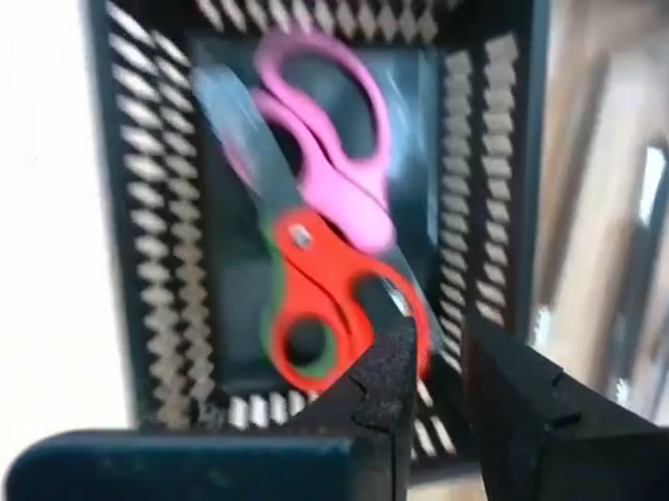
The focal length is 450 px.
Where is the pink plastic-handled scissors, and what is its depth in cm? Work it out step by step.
Pixel: (342, 178)
Endpoints: (285, 34), (394, 243)
Apparent size = sqrt((394 - 285)^2 + (243 - 34)^2) = 236 px
True size: about 7.9 cm
Depth = focal length * true size / apparent size = 450 * 7.9 / 236 = 15.1 cm
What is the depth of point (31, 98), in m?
0.137
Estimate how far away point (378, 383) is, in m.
0.071
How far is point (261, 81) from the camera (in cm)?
14.8
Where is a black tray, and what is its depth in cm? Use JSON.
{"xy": [484, 36], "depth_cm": 13.6}
